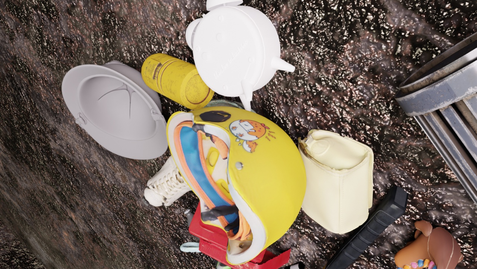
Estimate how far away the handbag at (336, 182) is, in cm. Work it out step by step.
Opposite edges: (336, 133), (336, 233)
Physical span ≈ 14.6 cm
Span in the image = 233 - 133 = 100 px
Focal length ≈ 340 px
Distance from the camera = focal length × physical span / span in the image = 340 × 14.6 / 100 = 49.6 cm
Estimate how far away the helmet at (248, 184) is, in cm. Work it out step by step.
Opposite edges: (177, 111), (249, 261)
Physical span ≈ 24.3 cm
Span in the image = √((249 - 177)² + (261 - 111)²) = 166 px
Distance from the camera = focal length × physical span / span in the image = 340 × 24.3 / 166 = 49.8 cm
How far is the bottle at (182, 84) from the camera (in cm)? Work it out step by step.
Opposite edges: (143, 62), (212, 98)
Physical span ≈ 13.6 cm
Span in the image = √((212 - 143)² + (98 - 62)²) = 78 px
Distance from the camera = focal length × physical span / span in the image = 340 × 13.6 / 78 = 59.3 cm
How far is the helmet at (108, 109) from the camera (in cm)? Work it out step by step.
Opposite edges: (76, 66), (163, 154)
Physical span ≈ 25.3 cm
Span in the image = √((163 - 76)² + (154 - 66)²) = 124 px
Distance from the camera = focal length × physical span / span in the image = 340 × 25.3 / 124 = 69.4 cm
